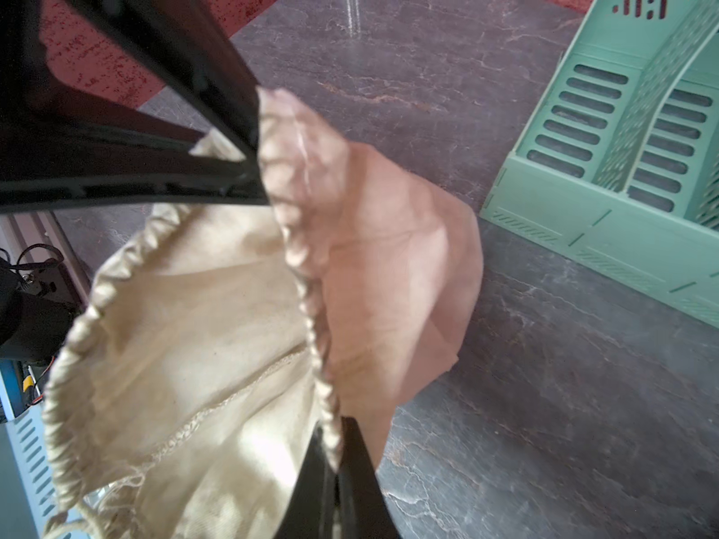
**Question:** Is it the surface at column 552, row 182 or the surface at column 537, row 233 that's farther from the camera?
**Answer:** surface at column 537, row 233

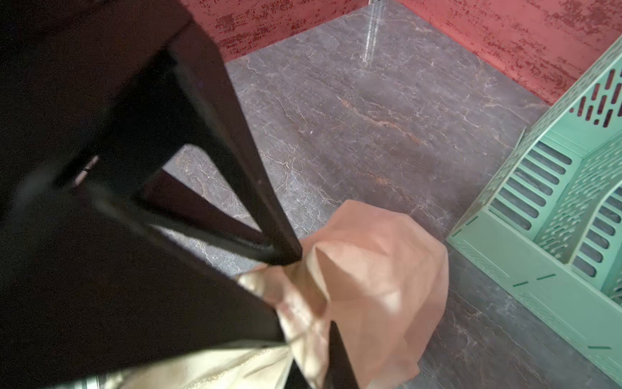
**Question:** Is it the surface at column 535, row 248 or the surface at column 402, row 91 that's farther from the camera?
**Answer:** surface at column 402, row 91

